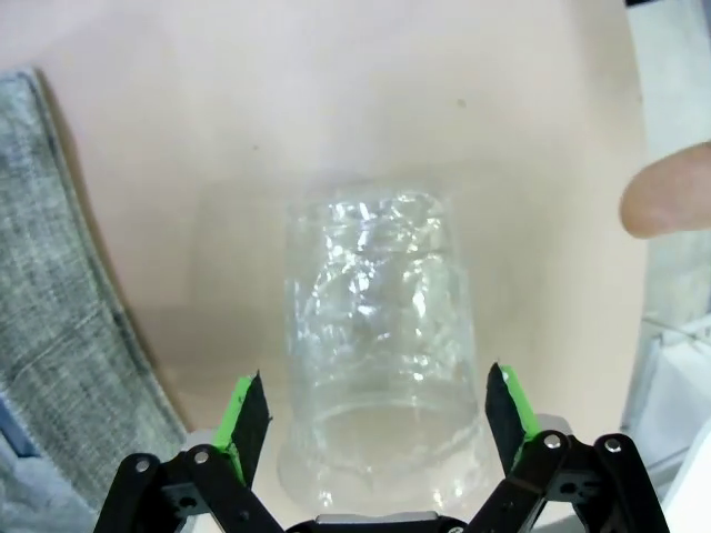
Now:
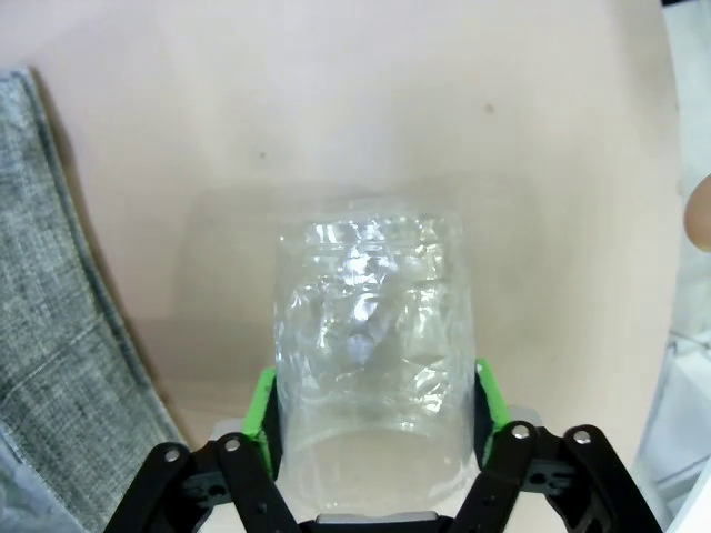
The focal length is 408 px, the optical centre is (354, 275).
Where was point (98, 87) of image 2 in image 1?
[101, 86]
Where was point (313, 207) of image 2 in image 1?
[304, 196]
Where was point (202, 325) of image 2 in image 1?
[200, 310]
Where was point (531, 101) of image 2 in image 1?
[504, 96]
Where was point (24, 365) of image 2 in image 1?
[33, 348]
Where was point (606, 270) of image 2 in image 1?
[579, 252]
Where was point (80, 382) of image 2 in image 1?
[85, 364]
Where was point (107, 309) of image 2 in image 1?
[108, 296]
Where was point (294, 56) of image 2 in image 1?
[286, 57]
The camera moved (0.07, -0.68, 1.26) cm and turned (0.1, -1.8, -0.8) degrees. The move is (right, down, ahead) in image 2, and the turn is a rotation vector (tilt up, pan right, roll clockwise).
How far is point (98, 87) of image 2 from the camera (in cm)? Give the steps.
Same point in image 1: (101, 86)
Lens distortion: too large to triangulate
Estimated depth ≈ 13.5 cm
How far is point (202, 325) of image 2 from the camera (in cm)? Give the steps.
Same point in image 1: (200, 310)
Lens distortion: too large to triangulate
Estimated depth ≈ 17.3 cm
